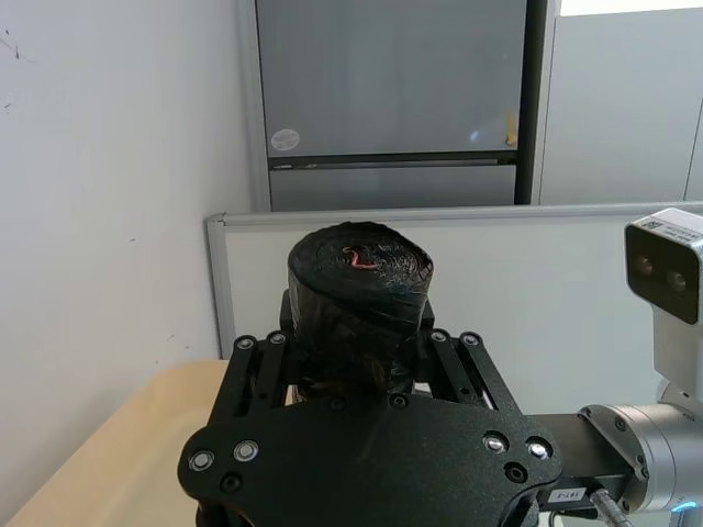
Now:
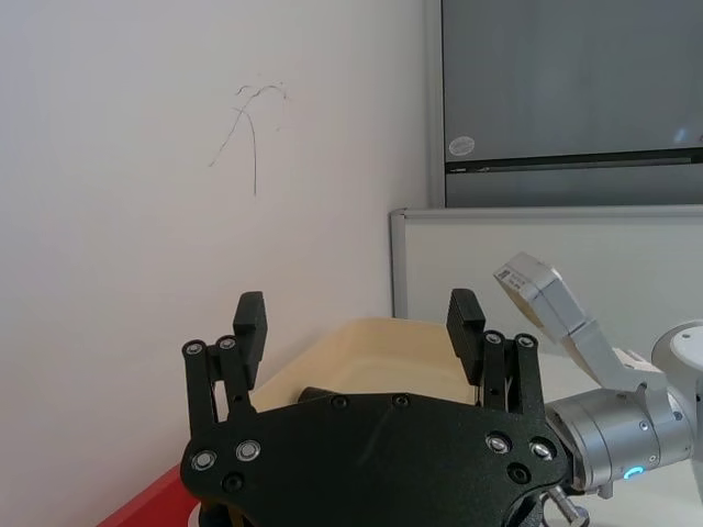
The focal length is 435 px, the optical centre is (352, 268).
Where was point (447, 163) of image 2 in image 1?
[270, 158]
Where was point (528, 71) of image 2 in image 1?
[350, 63]
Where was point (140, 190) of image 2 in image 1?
out of view
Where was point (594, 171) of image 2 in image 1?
[418, 170]
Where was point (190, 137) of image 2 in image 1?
out of view
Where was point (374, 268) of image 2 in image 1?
[190, 290]
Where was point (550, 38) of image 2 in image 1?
[370, 30]
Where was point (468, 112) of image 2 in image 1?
[289, 103]
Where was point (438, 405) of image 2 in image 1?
on the gripper
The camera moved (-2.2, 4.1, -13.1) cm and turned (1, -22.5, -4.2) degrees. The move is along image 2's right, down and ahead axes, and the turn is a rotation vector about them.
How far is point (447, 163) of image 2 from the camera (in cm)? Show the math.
Match in image 1: (270, 158)
Lens distortion: small
Corrected for the turn = (270, 158) rotated by (-1, 22.5, 4.2) degrees = (451, 166)
Disparity in x = 451 - 447 = 4 px, too small to triangulate
Estimated depth ≈ 117.2 cm
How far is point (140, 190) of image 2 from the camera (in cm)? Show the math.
Match in image 1: out of view, so can't triangulate
Estimated depth ≈ 42.9 cm
